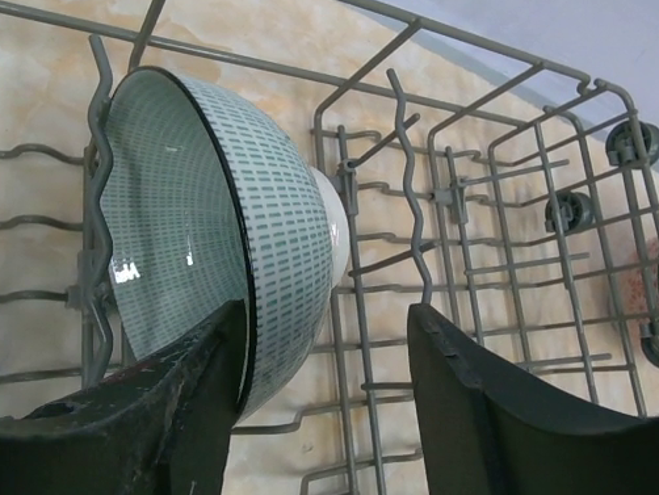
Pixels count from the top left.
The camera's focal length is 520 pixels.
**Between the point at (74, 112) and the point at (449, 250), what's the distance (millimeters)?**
The distance is about 219 mm.

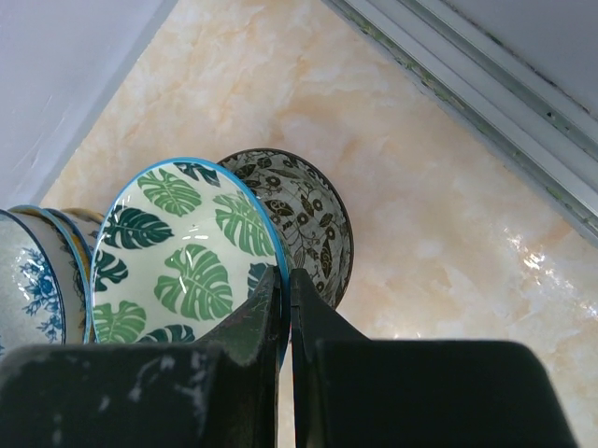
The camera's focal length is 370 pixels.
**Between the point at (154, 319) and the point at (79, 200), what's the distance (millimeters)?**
The distance is about 233 mm.

